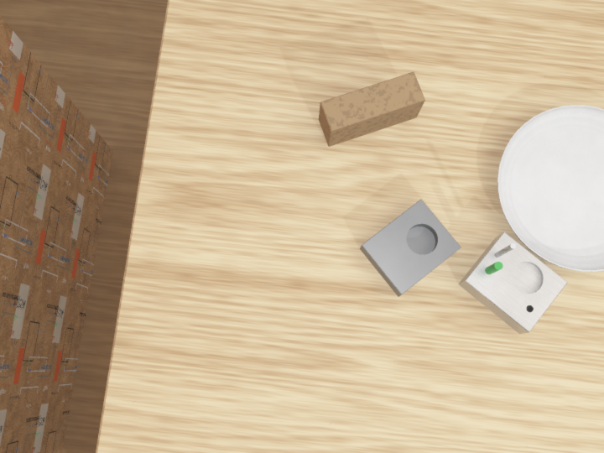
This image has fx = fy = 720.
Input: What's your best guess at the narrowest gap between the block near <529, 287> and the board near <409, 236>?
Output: ~2 cm.
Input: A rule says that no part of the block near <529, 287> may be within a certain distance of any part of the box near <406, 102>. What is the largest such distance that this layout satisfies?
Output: ~12 cm.
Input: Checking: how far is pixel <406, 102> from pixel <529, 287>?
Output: ~18 cm.
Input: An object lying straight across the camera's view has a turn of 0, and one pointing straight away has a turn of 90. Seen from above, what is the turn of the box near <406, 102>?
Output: ~19°.
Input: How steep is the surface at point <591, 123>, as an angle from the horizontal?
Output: ~29°.
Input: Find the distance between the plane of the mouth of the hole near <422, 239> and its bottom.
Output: ~1 cm.
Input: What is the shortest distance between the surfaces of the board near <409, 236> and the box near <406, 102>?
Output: ~7 cm.
